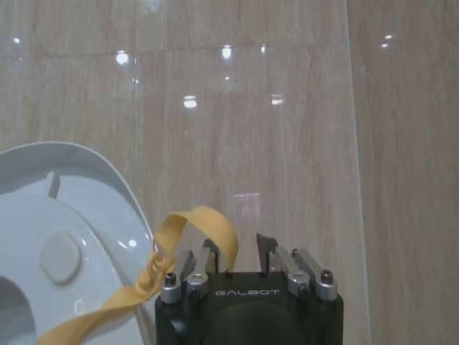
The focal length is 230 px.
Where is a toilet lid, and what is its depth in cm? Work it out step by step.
Position in the image: (65, 237)
Edge pixels: (12, 193), (83, 313)
Size in the image = √((83 - 12)² + (313 - 193)²) = 139 px
Physical size ≈ 12.1 cm
Depth = focal length · physical size / size in the image = 230 · 12.1 / 139 = 20.0 cm
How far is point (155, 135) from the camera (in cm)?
49.0
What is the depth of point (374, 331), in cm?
40.7
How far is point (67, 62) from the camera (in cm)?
51.3
